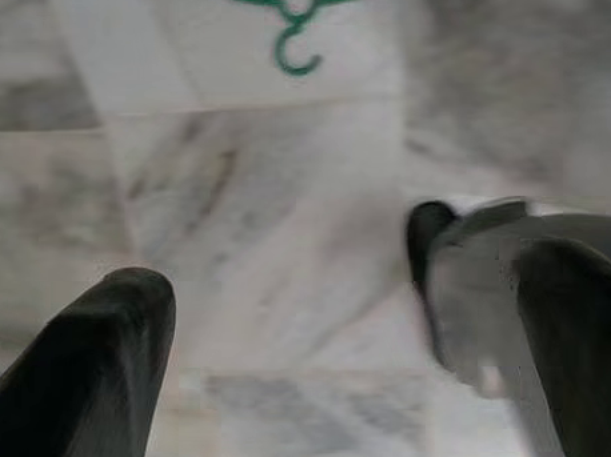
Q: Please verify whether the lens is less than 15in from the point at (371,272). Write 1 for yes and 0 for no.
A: 0
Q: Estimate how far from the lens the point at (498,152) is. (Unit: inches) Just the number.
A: 22.7
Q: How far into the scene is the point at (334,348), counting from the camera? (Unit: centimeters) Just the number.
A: 62.6
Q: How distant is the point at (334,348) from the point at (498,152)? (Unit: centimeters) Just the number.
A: 28.5
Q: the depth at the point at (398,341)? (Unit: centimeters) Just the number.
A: 61.4
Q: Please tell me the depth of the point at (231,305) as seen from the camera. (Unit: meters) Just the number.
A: 0.637
